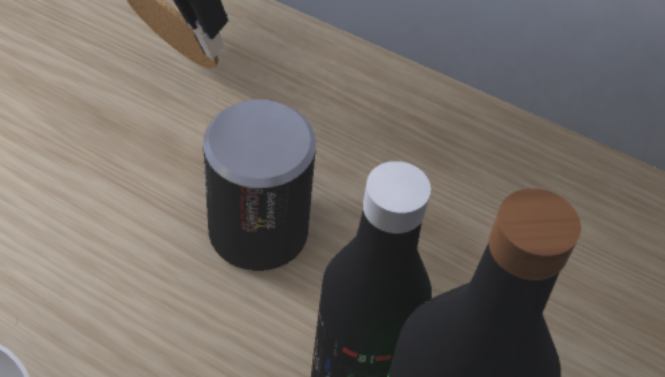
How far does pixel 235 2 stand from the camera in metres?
0.850

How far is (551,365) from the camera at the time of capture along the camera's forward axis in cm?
42.8

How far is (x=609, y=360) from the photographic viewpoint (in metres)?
0.665

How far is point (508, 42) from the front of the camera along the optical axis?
92.4 centimetres

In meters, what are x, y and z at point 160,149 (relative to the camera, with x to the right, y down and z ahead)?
(-0.136, -0.031, 0.745)

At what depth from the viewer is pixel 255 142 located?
2.016ft

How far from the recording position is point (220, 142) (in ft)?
2.009

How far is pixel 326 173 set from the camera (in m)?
0.742

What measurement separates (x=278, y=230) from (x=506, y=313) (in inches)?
11.07

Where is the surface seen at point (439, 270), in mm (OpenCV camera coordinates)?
(77, 59, 697)

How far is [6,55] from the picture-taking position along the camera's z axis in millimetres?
793

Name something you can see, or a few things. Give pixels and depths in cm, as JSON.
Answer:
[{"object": "bottle", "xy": [369, 301], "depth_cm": 49.4}, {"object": "coaster", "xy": [166, 23], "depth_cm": 70.9}, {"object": "can", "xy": [259, 183], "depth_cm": 59.8}]
